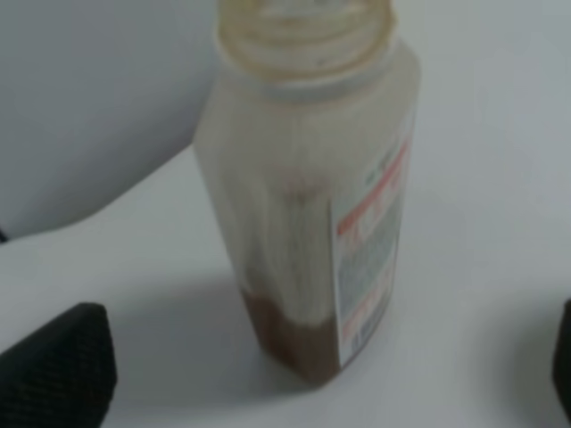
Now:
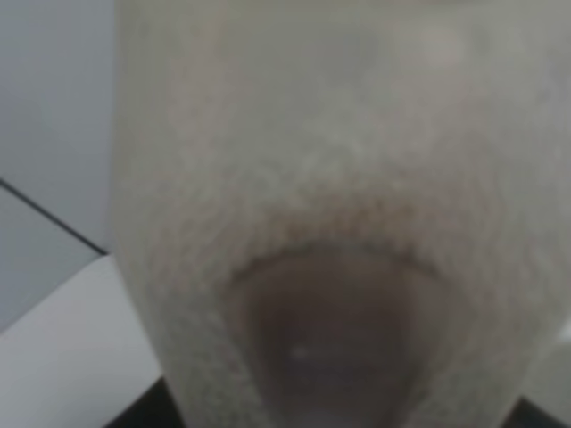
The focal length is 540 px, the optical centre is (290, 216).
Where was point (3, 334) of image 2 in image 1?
out of view
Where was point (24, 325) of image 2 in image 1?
out of view
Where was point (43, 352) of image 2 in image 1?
out of view
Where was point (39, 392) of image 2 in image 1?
out of view
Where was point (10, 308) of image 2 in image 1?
out of view
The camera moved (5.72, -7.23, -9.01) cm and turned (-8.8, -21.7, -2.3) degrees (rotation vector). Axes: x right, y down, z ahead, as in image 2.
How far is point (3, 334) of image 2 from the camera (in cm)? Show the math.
In image 1: out of view, so can't triangulate
Depth by eye: about 32.5 cm
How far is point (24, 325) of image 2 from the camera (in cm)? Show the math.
In image 1: out of view, so can't triangulate
Depth by eye: about 32.4 cm
